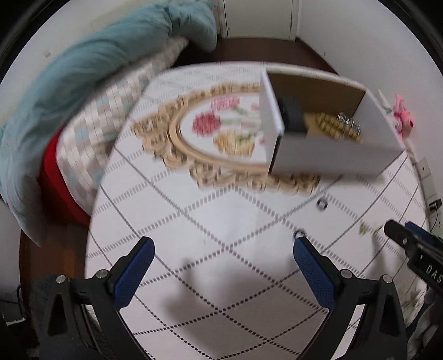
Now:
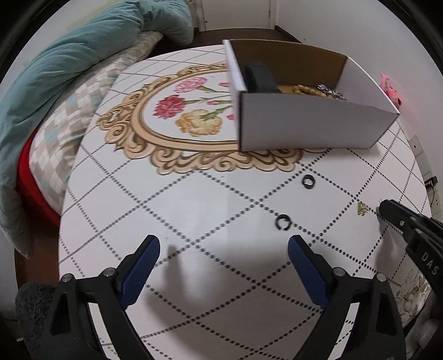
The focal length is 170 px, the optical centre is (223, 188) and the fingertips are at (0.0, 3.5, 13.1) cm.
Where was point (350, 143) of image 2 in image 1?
[360, 171]
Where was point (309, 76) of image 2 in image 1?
[331, 105]
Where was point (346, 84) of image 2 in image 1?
[362, 115]
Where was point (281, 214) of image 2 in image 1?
[298, 229]
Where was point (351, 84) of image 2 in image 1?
[366, 115]
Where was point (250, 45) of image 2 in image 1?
[285, 79]
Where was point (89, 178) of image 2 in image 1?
[127, 182]
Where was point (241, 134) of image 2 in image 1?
[274, 162]
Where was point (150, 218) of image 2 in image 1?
[189, 224]
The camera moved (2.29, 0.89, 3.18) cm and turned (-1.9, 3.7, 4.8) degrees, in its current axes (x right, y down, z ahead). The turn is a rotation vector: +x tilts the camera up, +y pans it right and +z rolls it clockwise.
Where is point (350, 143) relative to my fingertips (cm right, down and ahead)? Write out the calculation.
Match in image 1: (360, 171)
Lens distortion: too large to triangulate
Estimated depth ≈ 15.0 cm
Right of the camera ≈ 14.6 cm
Down from the camera ≈ -5.1 cm
Offset = (right, down, depth) - fingertips = (14.6, -5.1, 15.0) - (0.0, 3.5, 13.1) = (14.6, -8.6, 1.9) cm
Between the fingers? no
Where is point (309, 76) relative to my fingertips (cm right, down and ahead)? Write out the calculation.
Match in image 1: (331, 105)
Lens distortion: too large to triangulate
Estimated depth ≈ 18.3 cm
Right of the camera ≈ 12.5 cm
Down from the camera ≈ -16.2 cm
Offset = (right, down, depth) - fingertips = (12.5, -16.2, 18.3) - (0.0, 3.5, 13.1) = (12.5, -19.7, 5.2) cm
Between the fingers? no
